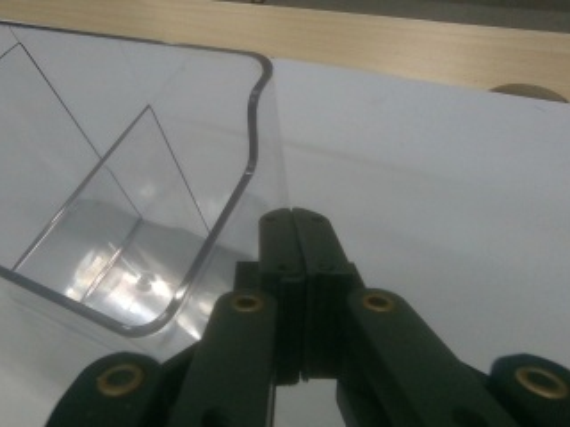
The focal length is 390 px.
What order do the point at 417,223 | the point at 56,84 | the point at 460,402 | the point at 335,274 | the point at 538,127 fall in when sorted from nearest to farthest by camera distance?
the point at 460,402 < the point at 335,274 < the point at 417,223 < the point at 538,127 < the point at 56,84

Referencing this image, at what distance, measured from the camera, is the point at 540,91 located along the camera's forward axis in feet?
0.805

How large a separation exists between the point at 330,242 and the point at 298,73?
18.1 cm

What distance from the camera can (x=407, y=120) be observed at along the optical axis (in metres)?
0.213

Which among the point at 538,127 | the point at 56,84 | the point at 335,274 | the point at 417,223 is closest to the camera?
the point at 335,274

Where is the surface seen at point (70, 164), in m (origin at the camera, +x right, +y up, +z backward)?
(-0.126, 0.029, -0.218)

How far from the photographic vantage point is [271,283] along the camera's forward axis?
78mm

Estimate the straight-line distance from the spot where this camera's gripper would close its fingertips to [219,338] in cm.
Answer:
5.5

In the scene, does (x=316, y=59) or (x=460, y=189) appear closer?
(x=460, y=189)

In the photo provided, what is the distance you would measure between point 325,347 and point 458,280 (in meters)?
0.101

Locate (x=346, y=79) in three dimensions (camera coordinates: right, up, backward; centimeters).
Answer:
(3.7, 8.1, -23.7)

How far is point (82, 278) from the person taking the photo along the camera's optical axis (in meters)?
0.174

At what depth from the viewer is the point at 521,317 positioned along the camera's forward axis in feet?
0.488

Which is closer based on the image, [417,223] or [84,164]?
[417,223]

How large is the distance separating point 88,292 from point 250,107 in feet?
0.443

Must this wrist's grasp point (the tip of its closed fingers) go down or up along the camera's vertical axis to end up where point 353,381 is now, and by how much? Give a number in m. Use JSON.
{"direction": "down", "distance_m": 0.023}

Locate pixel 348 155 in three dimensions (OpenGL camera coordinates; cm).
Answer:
(3.2, 3.0, -20.2)

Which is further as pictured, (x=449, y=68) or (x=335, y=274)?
(x=449, y=68)

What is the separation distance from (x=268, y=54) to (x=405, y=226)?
18.8cm

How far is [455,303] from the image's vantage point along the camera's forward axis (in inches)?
6.06

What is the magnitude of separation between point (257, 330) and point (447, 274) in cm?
12.0

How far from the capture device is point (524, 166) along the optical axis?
189mm

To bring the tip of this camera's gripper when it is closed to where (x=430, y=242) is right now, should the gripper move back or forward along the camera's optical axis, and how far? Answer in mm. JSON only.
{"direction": "forward", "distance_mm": 57}

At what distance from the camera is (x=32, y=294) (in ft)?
0.555

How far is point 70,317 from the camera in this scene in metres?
0.162

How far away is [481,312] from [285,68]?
179mm

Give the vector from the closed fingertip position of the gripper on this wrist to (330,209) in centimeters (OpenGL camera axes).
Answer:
(2.1, 0.9, -7.1)
